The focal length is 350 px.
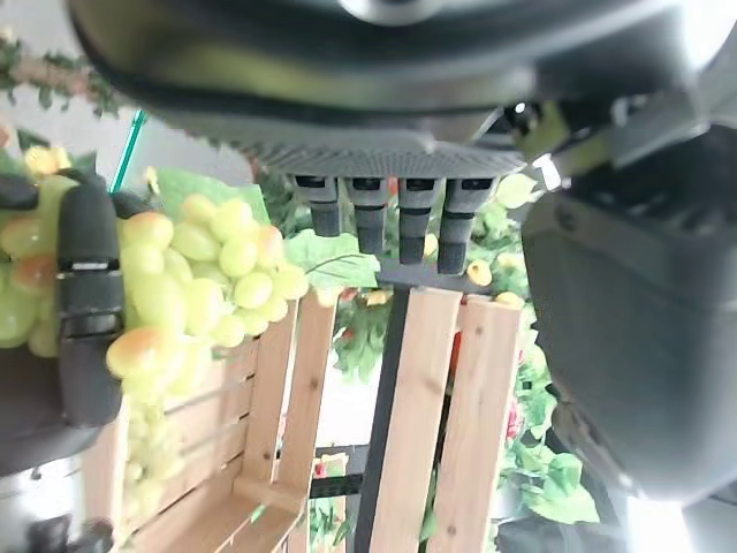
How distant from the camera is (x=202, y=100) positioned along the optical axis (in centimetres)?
5.2

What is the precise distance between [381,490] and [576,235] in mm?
431

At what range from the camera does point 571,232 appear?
0.203 feet

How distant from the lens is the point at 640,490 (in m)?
0.074

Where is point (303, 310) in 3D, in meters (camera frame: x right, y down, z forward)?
(-0.133, 0.035, 0.583)

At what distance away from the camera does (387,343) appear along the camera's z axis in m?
0.418

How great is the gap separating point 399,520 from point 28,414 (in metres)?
0.383

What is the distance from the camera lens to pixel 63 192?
0.473 ft

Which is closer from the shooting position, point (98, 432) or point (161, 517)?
point (98, 432)

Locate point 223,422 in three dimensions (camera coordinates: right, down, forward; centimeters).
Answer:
(-25.6, 21.4, 56.2)

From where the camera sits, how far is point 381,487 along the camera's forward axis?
1.355 ft

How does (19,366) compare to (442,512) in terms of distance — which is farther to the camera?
(442,512)

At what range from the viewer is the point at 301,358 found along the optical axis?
0.582 m

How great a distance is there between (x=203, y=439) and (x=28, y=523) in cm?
38.9

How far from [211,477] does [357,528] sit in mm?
270

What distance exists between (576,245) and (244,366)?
2.027ft

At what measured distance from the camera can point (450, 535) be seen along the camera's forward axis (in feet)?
1.300

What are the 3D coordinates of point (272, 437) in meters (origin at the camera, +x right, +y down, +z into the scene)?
(-0.187, 0.250, 0.589)

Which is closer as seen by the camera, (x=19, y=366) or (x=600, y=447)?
(x=600, y=447)

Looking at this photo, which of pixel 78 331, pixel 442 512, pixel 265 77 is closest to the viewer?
pixel 265 77

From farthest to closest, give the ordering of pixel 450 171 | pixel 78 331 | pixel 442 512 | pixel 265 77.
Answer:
pixel 442 512 → pixel 78 331 → pixel 450 171 → pixel 265 77

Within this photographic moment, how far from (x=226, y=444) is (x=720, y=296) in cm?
65.8

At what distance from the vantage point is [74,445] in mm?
157
